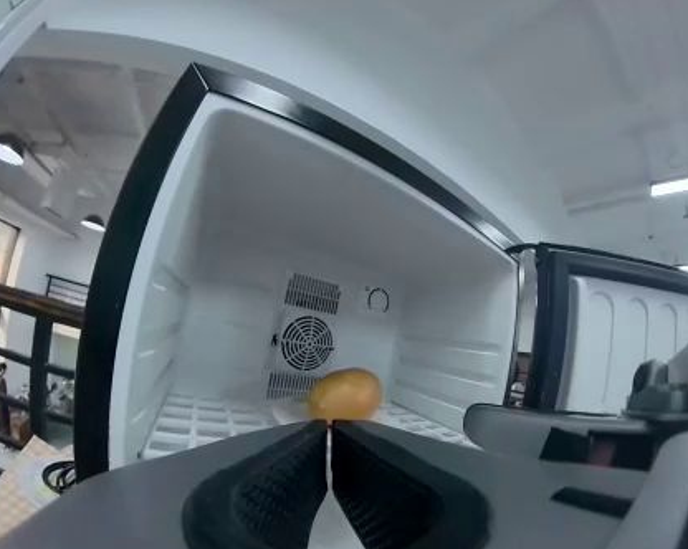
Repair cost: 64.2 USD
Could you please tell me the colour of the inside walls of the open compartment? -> White
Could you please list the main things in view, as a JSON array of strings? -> ["open fridge-like compartment", "rounded yellowish-brown object", "round vent grille", "open door", "gripper", "ceiling lights", "railing"]
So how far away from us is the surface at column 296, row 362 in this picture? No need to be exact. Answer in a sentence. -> The depth is 35 cm.
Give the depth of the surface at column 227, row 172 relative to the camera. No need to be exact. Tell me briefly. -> Looks like 19 cm.
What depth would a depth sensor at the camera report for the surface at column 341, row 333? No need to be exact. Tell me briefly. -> 40 cm or so.
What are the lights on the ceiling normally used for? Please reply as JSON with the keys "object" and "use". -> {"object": "ceiling lights", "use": "lighting up the room"}
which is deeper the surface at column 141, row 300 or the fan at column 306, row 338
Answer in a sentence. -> The fan at column 306, row 338 is the farther one.
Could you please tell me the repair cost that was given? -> 64.2 USD
